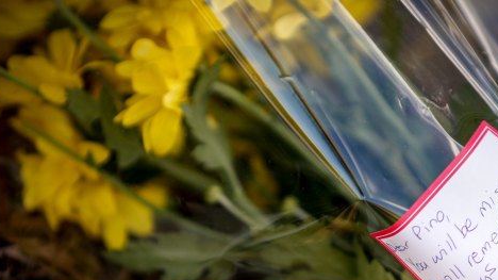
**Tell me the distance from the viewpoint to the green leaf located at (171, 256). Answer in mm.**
The camera is 572 millimeters from the green leaf located at (171, 256).

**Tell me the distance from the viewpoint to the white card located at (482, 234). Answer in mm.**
The camera is 534 millimeters from the white card located at (482, 234).

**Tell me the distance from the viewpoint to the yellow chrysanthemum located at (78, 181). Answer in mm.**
The camera is 529 millimeters from the yellow chrysanthemum located at (78, 181).

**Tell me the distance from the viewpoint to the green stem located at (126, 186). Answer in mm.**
The camera is 528 millimeters from the green stem located at (126, 186).

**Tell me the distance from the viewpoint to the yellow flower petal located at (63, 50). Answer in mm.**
The camera is 486 millimeters from the yellow flower petal located at (63, 50).

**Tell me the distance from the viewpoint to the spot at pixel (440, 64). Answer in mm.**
The camera is 541 millimeters from the spot at pixel (440, 64).

